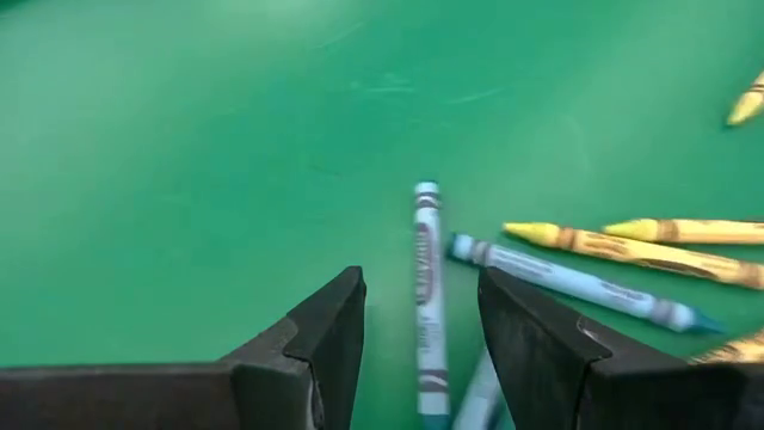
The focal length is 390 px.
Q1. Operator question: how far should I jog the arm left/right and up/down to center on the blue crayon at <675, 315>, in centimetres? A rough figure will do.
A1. Right: 8 cm and down: 2 cm.

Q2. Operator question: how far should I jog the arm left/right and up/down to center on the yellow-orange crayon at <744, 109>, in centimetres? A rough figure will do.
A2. Right: 15 cm and up: 4 cm.

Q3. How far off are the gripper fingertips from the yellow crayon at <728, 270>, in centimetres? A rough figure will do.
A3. ~11 cm.

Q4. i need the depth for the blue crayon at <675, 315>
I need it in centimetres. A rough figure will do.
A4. ~13 cm.

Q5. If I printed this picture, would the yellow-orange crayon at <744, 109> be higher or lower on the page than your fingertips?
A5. Higher.

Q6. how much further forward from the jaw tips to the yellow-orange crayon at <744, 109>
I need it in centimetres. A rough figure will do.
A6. ~8 cm.

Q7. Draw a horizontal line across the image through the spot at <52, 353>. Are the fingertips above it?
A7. Yes.

